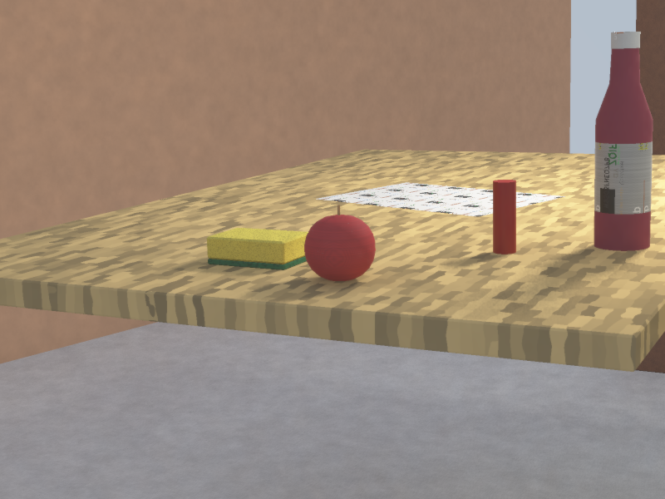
**The bottle @ (623,154) is how far from the sponge @ (257,248)? [centimetres] Tell me briefly.**
roughly 39.9 cm

**How far away does the sponge @ (257,248) sit from the point where this was shot? [centimetres] Tell me briefly.**
I'd say 116.1 cm.

**Camera-to-bottle @ (623,154) range? [centimetres] Tell me briefly.**
The camera is 117.6 cm from the bottle @ (623,154).

**Find the real distance, not the image one, between the spot at (560,478) and the cylinder @ (504,216). [centimetres] Tell me briefly.**
~158.2 cm

**How far from the spot at (302,472) is the spot at (251,239)? [centimetres] Tell me briefly.**
Straight line: 163.5 cm.

**How far is the spot at (608,117) from the spot at (514,206)? [centimetres] Tell me briefly.**
Around 13.6 cm.

**What's the range from the camera to the spot at (608,117)? [centimetres] Tell me briefly.**
Roughly 117.9 cm from the viewpoint.

